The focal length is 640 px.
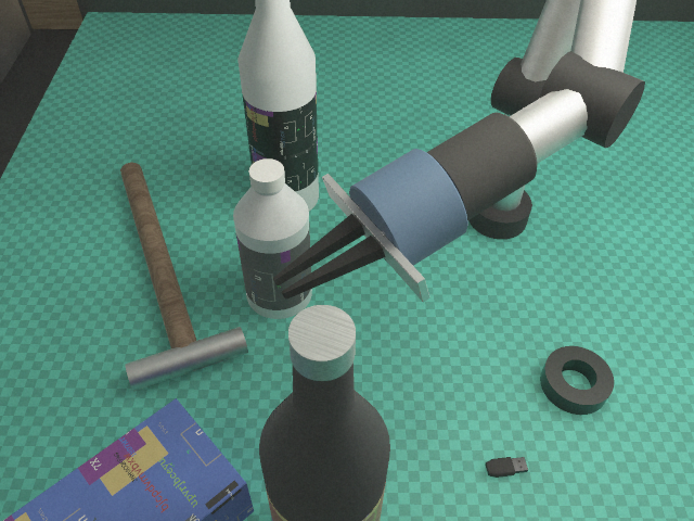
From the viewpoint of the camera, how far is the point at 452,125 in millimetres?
868

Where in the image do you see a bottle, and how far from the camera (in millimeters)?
(271, 240), 567 millimeters

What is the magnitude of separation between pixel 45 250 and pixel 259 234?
0.973ft

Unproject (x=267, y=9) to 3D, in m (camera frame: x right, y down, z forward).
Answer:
(-0.072, -0.226, 0.579)

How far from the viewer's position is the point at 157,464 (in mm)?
492

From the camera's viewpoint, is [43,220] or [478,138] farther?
[43,220]

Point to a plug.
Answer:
(505,467)

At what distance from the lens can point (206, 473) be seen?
1.600 feet

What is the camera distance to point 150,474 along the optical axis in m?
0.49

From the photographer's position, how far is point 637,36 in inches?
40.34

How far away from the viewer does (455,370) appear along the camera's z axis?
0.62m

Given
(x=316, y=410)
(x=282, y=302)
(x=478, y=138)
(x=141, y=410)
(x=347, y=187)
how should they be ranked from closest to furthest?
1. (x=316, y=410)
2. (x=478, y=138)
3. (x=141, y=410)
4. (x=282, y=302)
5. (x=347, y=187)

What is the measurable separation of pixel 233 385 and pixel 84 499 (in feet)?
0.55

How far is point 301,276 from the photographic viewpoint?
0.62m

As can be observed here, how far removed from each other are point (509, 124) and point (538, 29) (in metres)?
0.19

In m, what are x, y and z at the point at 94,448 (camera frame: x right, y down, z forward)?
(-0.221, 0.165, 0.563)

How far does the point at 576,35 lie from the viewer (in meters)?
0.48

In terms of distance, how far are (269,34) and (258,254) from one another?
20.3 cm

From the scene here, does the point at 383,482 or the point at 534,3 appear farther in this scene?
the point at 534,3
